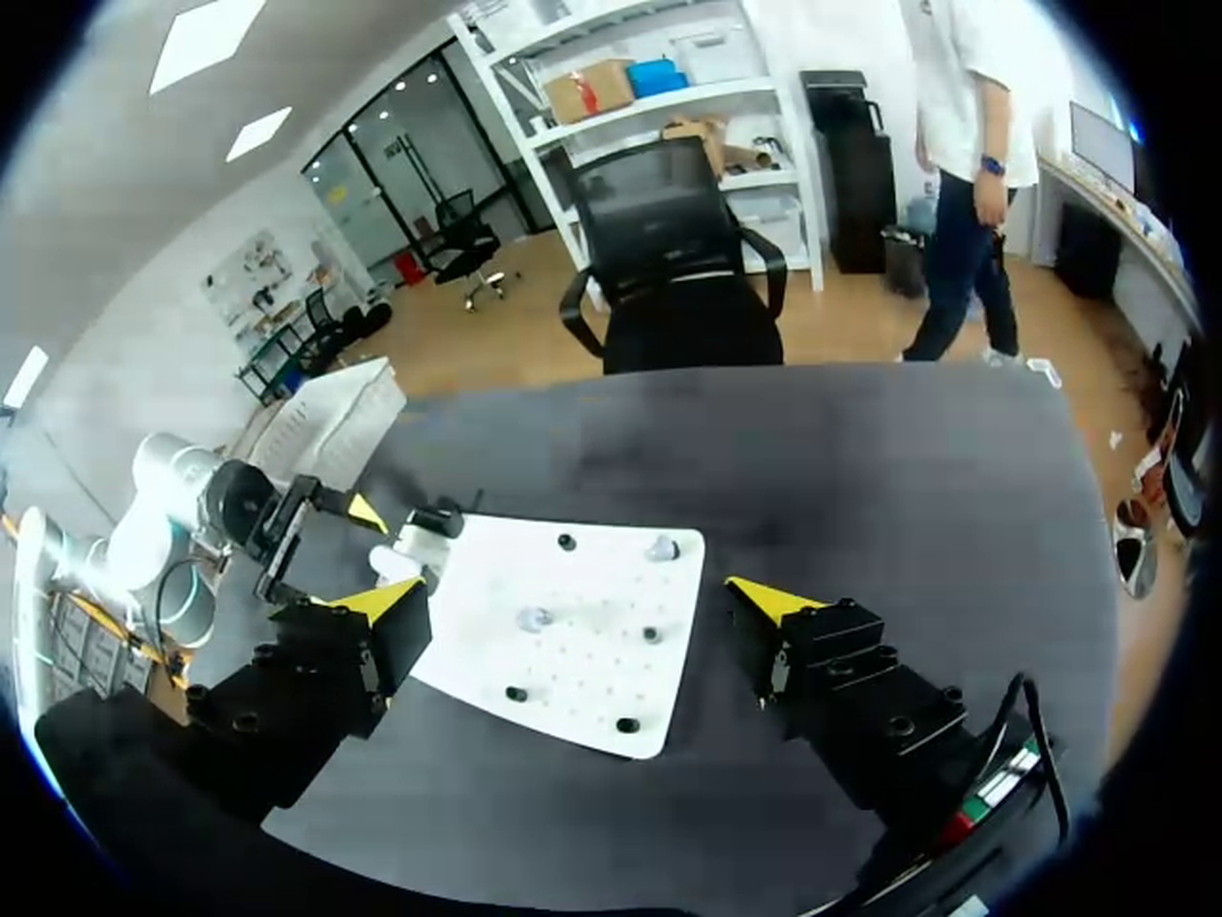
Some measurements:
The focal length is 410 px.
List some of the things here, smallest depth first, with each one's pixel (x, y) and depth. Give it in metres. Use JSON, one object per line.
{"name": "white pegboard", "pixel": [579, 635], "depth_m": 0.252}
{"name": "white plastic basket", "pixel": [279, 432], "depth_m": 0.646}
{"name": "black office chair", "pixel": [663, 239], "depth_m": 1.082}
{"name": "black trash bin", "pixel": [904, 249], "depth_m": 1.190}
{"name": "cardboard box", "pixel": [709, 130], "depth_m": 1.202}
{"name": "white metal shelf", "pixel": [783, 176], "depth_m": 1.278}
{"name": "white plastic basket", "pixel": [776, 218], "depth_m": 1.447}
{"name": "black office chair", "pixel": [474, 243], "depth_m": 2.528}
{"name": "black office chair", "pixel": [329, 337], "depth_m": 3.206}

